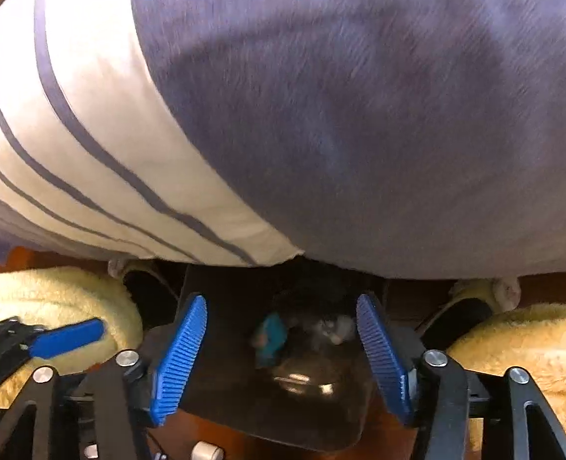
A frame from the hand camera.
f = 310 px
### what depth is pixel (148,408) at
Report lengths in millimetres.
63 millimetres

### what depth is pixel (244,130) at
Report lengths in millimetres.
87 millimetres

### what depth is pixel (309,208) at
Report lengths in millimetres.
129 millimetres

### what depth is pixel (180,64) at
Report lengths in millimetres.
71 millimetres

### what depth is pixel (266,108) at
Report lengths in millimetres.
78 millimetres

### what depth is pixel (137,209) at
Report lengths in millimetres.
159 millimetres

